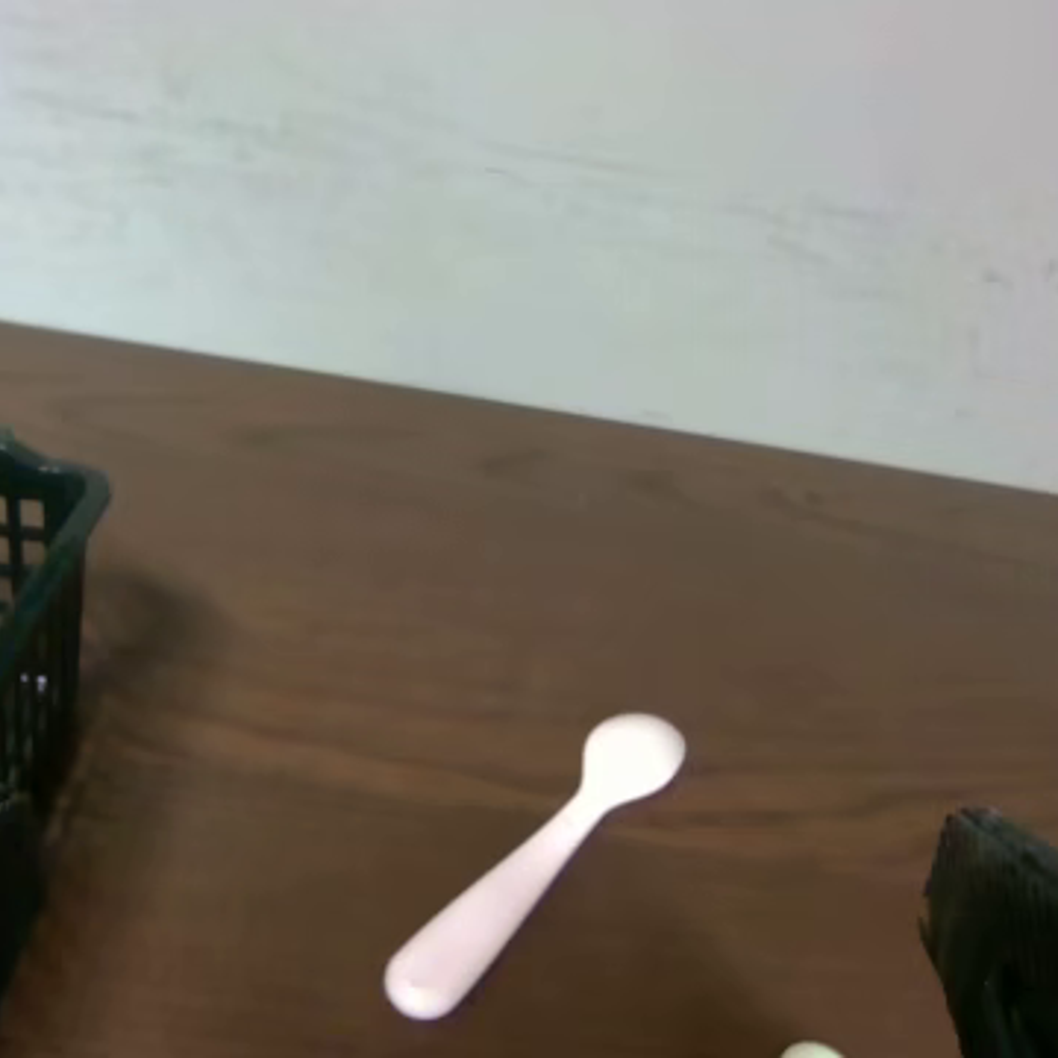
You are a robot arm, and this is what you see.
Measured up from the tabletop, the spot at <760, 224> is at five inches.
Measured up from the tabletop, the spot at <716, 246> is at five inches.
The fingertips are seven inches off the tabletop.
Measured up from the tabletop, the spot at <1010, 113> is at nine inches.
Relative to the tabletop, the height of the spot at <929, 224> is six inches.
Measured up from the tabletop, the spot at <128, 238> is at three inches.
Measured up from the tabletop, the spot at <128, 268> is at two inches.
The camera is ten inches above the tabletop.
